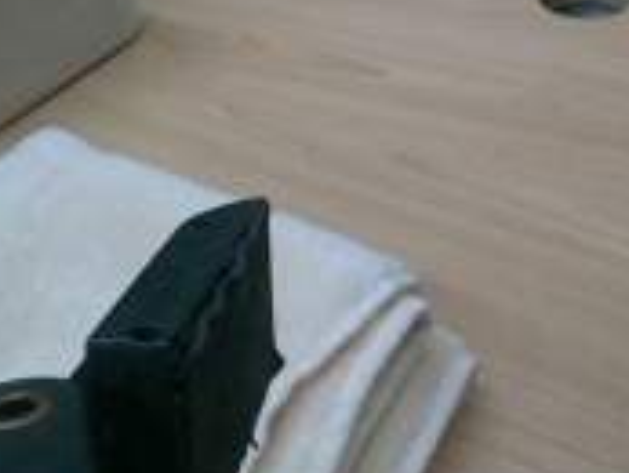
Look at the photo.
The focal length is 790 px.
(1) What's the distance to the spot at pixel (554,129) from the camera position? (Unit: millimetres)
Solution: I'd say 314 millimetres.
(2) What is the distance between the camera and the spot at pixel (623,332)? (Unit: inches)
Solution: The depth is 9.3 inches.
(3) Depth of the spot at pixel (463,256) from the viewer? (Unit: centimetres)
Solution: I'd estimate 27.2 centimetres.
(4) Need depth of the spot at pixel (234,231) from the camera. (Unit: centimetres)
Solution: 9.4 centimetres or so.
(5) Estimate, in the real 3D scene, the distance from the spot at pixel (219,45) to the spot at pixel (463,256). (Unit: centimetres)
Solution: Estimated: 19.7 centimetres.
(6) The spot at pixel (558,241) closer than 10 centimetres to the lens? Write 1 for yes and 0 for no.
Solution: 0
